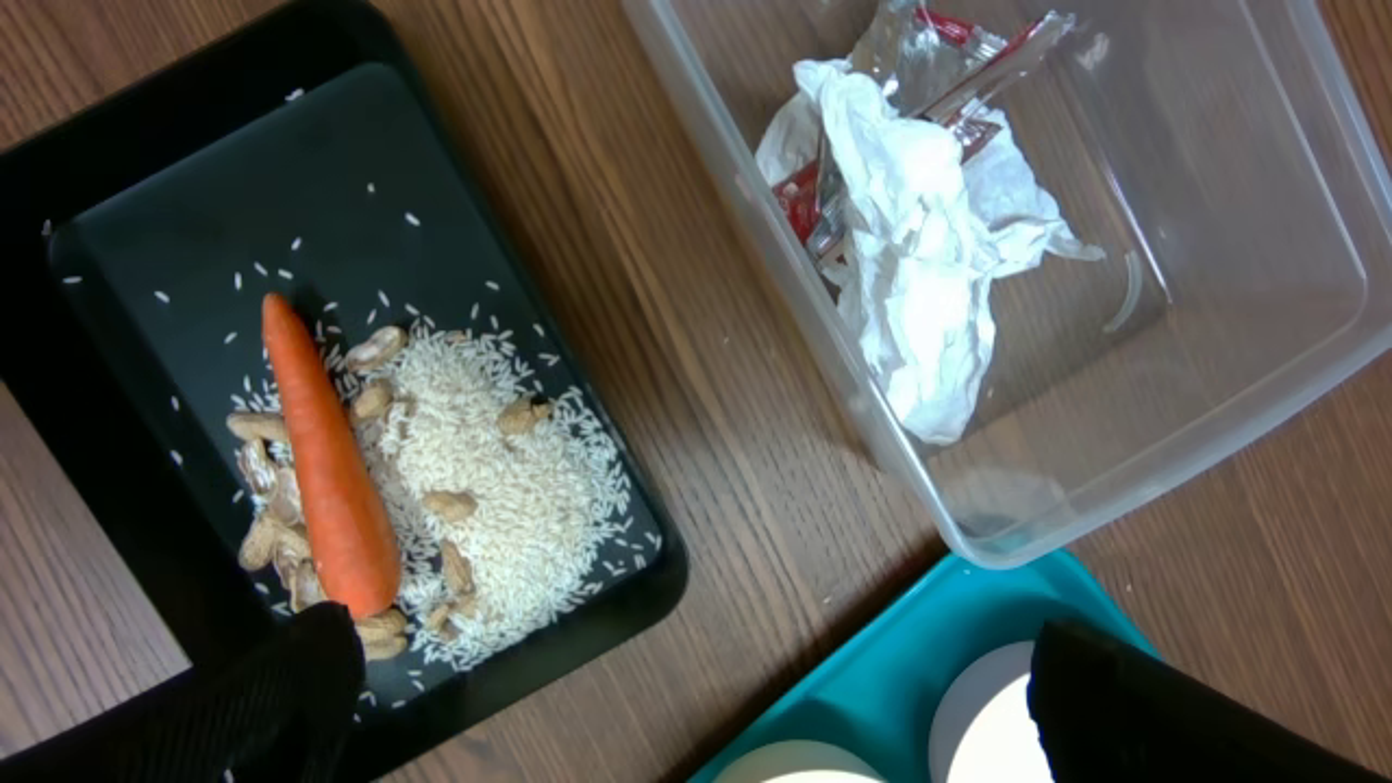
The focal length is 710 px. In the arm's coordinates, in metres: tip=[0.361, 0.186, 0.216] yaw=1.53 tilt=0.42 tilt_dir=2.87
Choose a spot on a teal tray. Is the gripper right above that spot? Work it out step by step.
Teal tray: at (862, 705)
Spot straight below the gripper: (646, 445)
Gap right in the picture: about 0.101 m
Gap up in the picture: about -0.121 m
Picture right, in the arm's axes = (cos(yaw), sin(yaw)) = (cos(1.53), sin(1.53)) = (0.041, 0.999)
Picture up, in the arm's axes = (-sin(yaw), cos(yaw)) = (-0.999, 0.041)
Move = gap right * picture right + gap up * picture up = 0.101 * (0.041, 0.999) + (-0.121) * (-0.999, 0.041) = (0.125, 0.096) m
New position = tip + move = (0.361, 0.186) + (0.125, 0.096) = (0.486, 0.282) m
Distance to move = sqrt(0.125^2 + 0.096^2) = 0.158 m
Lined up (within 0.02 m)? 0.158 >= 0.02, so no
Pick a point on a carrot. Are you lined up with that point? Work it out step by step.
Carrot: at (344, 512)
Spot straight below the gripper: (646, 445)
Gap right in the picture: about -0.120 m
Gap up in the picture: about -0.023 m
Picture right, in the arm's axes = (cos(yaw), sin(yaw)) = (cos(1.53), sin(1.53)) = (0.041, 0.999)
Picture up, in the arm's axes = (-sin(yaw), cos(yaw)) = (-0.999, 0.041)
Move = gap right * picture right + gap up * picture up = -0.120 * (0.041, 0.999) + (-0.023) * (-0.999, 0.041) = (0.018, -0.121) m
New position = tip + move = (0.361, 0.186) + (0.018, -0.121) = (0.379, 0.065) m
Distance to move = sqrt(0.018^2 + (-0.121)^2) = 0.122 m
Lined up (within 0.02 m)? 0.122 >= 0.02, so no
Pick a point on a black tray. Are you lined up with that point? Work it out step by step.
Black tray: at (166, 192)
Spot straight below the gripper: (646, 445)
Gap right in the picture: about -0.200 m
Gap up in the picture: about 0.106 m
Picture right, in the arm's axes = (cos(yaw), sin(yaw)) = (cos(1.53), sin(1.53)) = (0.041, 0.999)
Picture up, in the arm's axes = (-sin(yaw), cos(yaw)) = (-0.999, 0.041)
Move = gap right * picture right + gap up * picture up = -0.200 * (0.041, 0.999) + 0.106 * (-0.999, 0.041) = (-0.114, -0.195) m
New position = tip + move = (0.361, 0.186) + (-0.114, -0.195) = (0.247, -0.009) m
Distance to move = sqrt((-0.114)^2 + (-0.195)^2) = 0.226 m
Lined up (within 0.02 m)? 0.226 >= 0.02, so no
